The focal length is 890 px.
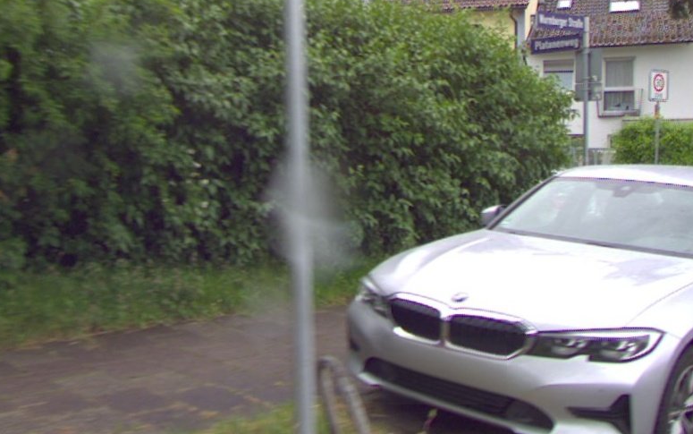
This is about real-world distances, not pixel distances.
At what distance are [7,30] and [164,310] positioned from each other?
8.30 ft

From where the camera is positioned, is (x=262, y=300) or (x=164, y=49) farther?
(x=262, y=300)

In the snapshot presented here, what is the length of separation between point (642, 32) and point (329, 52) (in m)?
27.8

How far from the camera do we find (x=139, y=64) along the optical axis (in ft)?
24.7

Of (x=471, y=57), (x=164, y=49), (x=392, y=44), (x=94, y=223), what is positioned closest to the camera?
(x=164, y=49)

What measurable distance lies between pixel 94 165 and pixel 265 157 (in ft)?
6.28

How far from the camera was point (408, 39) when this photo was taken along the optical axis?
34.0ft

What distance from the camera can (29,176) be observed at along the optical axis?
6.84 meters

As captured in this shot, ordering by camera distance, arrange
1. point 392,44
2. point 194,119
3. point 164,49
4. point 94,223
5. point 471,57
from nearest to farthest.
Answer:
1. point 164,49
2. point 94,223
3. point 194,119
4. point 392,44
5. point 471,57

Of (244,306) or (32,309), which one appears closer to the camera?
(32,309)

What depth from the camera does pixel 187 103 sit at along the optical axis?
25.5 ft

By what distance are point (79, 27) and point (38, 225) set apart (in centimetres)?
174

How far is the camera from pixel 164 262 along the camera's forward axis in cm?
826

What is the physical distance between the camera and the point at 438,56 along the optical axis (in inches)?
425

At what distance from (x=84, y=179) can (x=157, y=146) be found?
717mm

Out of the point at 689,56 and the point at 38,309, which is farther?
the point at 689,56

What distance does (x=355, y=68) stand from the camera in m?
9.57

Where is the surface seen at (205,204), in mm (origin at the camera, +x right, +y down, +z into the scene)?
(-1358, -110, 8397)

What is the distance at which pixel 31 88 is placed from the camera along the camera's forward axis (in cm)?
627

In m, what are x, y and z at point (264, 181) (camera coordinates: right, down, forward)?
(-0.87, -0.36, 9.23)

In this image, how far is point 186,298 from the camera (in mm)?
7480

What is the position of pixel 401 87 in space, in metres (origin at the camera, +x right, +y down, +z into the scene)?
(0.57, -1.34, 9.72)

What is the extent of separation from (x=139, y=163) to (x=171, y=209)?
1.71 m
